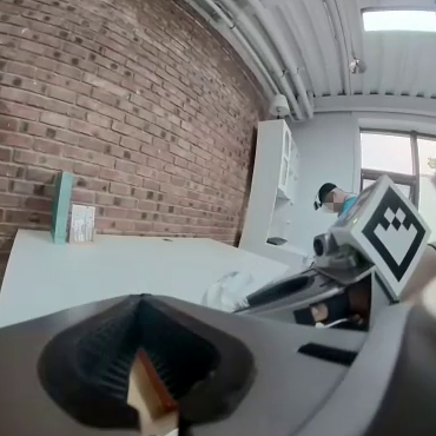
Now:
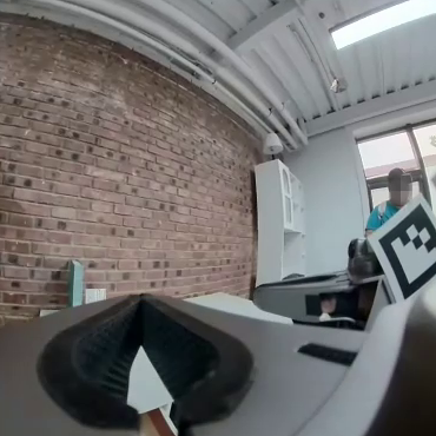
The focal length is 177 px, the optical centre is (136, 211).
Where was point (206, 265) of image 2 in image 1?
[198, 208]
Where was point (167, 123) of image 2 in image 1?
[179, 51]
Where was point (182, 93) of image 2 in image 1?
[197, 29]
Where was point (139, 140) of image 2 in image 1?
[147, 60]
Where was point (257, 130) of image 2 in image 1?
[265, 89]
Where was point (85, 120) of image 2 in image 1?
[91, 28]
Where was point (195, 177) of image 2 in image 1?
[199, 114]
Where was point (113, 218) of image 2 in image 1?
[110, 135]
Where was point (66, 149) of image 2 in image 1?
[66, 52]
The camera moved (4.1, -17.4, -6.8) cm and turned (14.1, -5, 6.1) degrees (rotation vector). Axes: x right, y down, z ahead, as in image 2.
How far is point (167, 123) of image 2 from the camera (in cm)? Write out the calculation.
In image 1: (179, 51)
Lens distortion: too large to triangulate
Depth ≈ 113.9 cm
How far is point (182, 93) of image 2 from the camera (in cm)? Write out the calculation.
In image 1: (197, 29)
Lens distortion: too large to triangulate
Depth ≈ 125.5 cm
